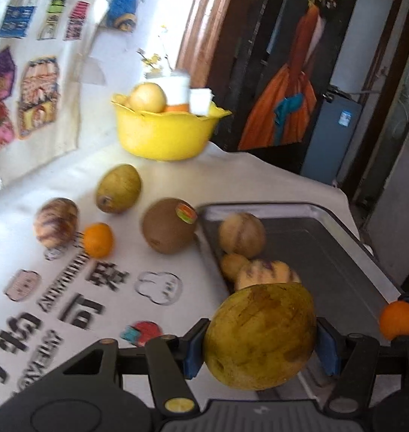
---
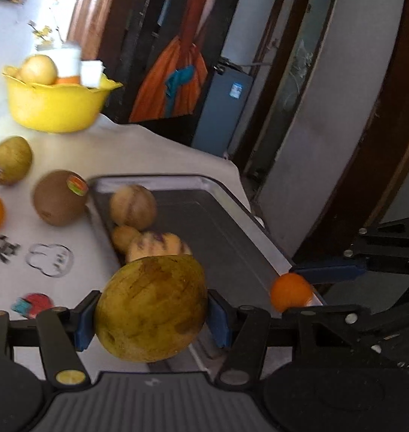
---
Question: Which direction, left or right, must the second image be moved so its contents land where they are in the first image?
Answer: right

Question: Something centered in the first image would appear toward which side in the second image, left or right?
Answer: left

